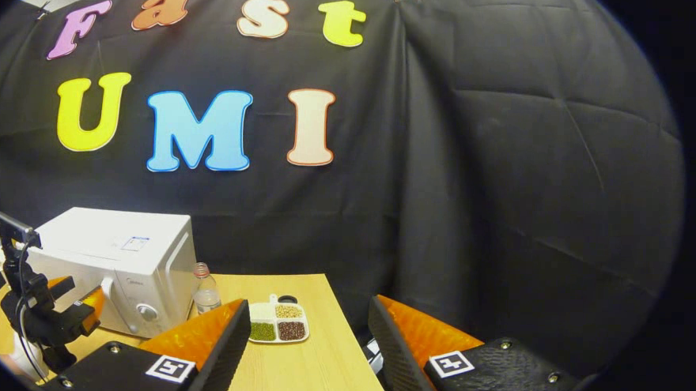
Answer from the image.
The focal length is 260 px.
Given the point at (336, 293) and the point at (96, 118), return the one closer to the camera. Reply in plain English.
The nearer one is the point at (96, 118).
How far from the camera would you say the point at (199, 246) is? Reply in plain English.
Approximately 738 mm.
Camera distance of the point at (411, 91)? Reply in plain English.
Its depth is about 832 mm.
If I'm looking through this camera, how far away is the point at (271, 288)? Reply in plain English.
Roughly 667 mm.
